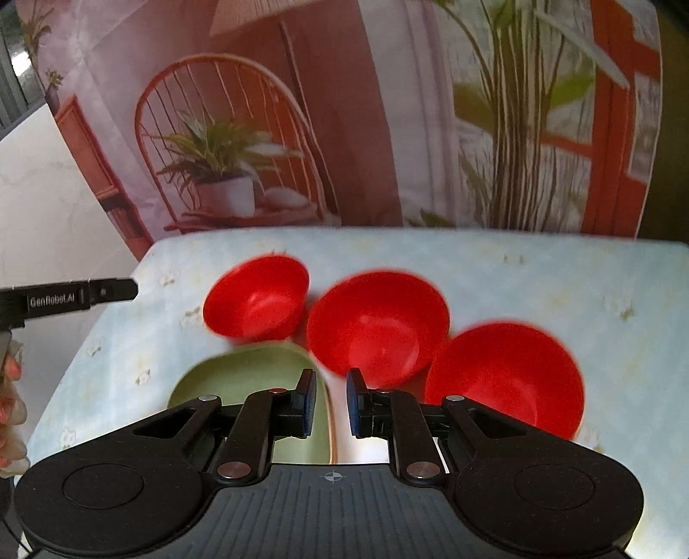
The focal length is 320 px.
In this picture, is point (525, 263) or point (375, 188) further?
point (375, 188)

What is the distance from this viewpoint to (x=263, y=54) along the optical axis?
0.353 metres

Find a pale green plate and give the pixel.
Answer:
(250, 379)

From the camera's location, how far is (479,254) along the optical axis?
36.1cm

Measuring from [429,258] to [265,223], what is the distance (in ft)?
1.221

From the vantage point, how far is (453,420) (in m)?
0.075

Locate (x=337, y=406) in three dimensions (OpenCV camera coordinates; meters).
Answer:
(0.001, 0.092, 0.266)

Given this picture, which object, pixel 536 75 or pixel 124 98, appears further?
pixel 124 98

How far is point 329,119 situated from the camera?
1.362ft

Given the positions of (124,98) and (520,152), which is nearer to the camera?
(520,152)

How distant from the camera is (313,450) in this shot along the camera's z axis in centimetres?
23.9

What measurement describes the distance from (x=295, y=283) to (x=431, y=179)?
260 millimetres

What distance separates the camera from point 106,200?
732 mm

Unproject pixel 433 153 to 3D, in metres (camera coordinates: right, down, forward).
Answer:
(0.137, -0.204, 0.402)

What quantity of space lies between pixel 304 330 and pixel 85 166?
33.37 inches

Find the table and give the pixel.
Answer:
(560, 275)

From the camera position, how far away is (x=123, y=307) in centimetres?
45.1

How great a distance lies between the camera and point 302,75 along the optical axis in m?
0.368

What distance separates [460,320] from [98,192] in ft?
3.190
